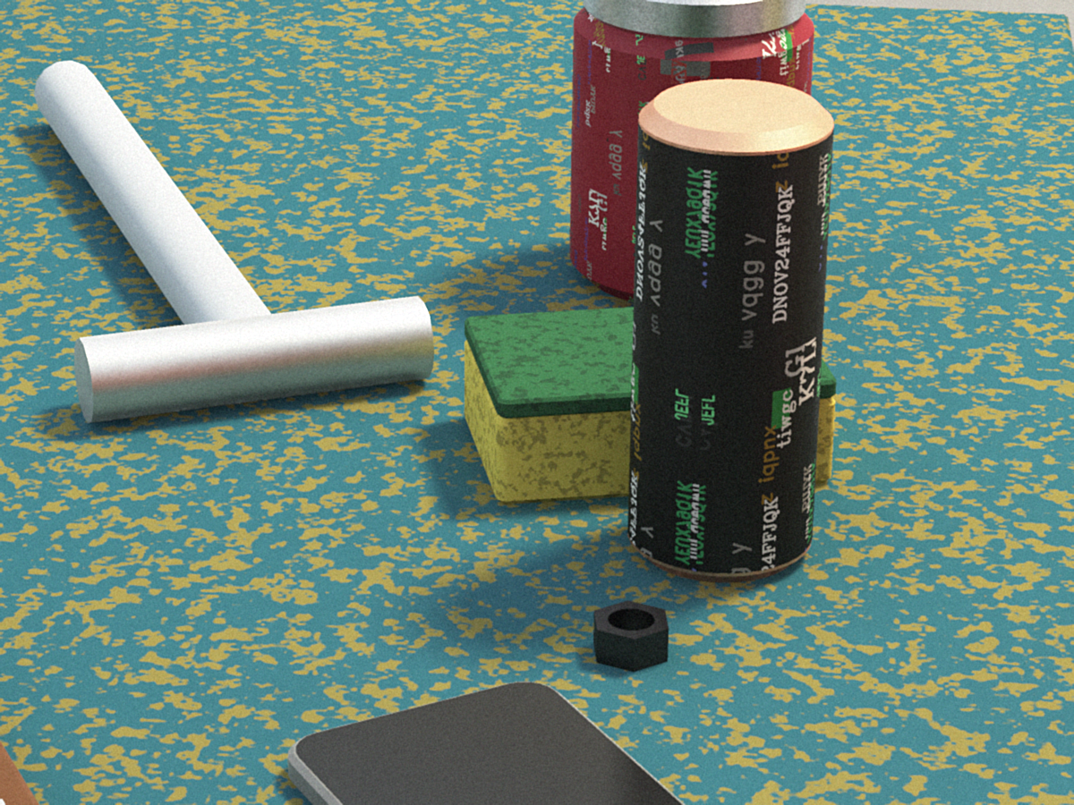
(1) When you look at this picture and think about how far things are from the camera, which would you say is nearer, the can at pixel (728, 327) or the hammer at pixel (208, 292)?
Solution: can
(2) When you look at this picture and think about how far things are from the camera, which would you say is nearer, the surface at (912, 434) or the surface at (714, 204)?
Solution: surface at (714, 204)
(3) Checking: how far is the surface at (993, 772) from my camera right now? (Unit: inches) Just the number.
Solution: 32.2
(4) What depth does the camera see the nut at pixel (630, 636) at? (Unit: inches) Just the number.
Solution: 33.8
